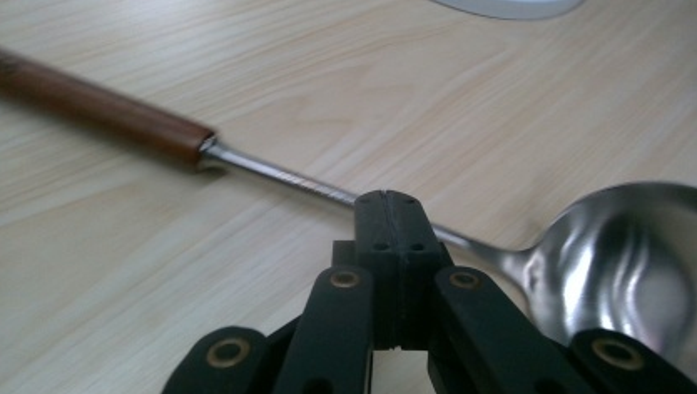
the spot at (567,176) distance from lens = 174 millimetres
the spot at (44,259) depth estimate = 118 millimetres
distance camera to the spot at (96,151) = 137 millimetres
lens-to-spot at (253,267) distance = 129 millimetres
the spot at (535,20) distance to camera = 223 millimetres
sensor-to-spot at (298,299) distance = 127 millimetres
estimated 3D distance, the spot at (567,176) to the spot at (44,259) = 215 millimetres
depth reading for the spot at (184,211) = 133 millimetres
